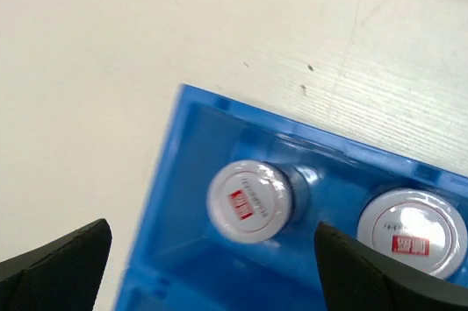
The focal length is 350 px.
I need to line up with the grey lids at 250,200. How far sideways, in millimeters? Right 24 millimeters.
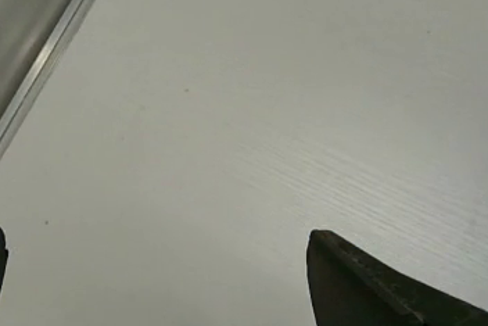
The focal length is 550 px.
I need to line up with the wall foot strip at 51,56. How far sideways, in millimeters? Left 111 millimeters.
